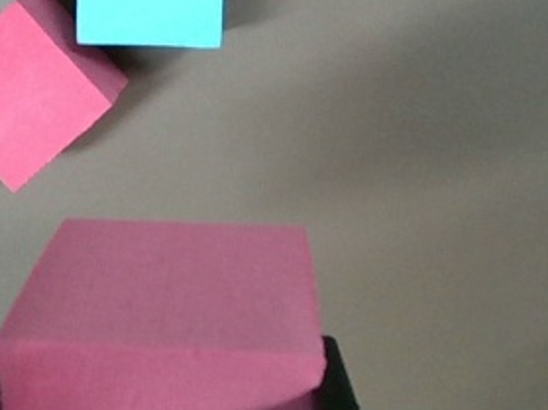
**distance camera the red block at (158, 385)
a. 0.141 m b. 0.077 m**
a

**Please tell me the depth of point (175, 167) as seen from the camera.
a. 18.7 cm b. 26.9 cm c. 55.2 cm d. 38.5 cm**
d

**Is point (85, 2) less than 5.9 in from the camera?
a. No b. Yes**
a

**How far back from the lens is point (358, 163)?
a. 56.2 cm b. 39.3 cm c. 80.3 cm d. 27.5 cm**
b

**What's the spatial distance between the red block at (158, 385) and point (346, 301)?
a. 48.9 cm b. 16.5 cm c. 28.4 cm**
c

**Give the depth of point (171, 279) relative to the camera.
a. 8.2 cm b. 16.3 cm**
b

